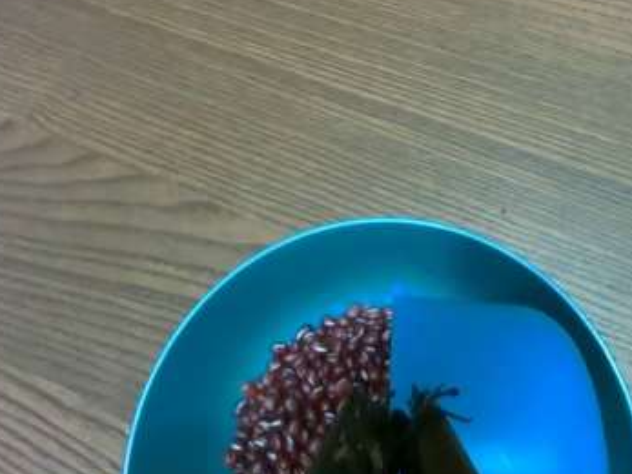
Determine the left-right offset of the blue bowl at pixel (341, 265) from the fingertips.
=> Left 2.7 cm.
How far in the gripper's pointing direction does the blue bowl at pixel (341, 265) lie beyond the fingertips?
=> ~13.3 cm.
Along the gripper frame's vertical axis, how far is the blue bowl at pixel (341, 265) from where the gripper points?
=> Down 4.6 cm.
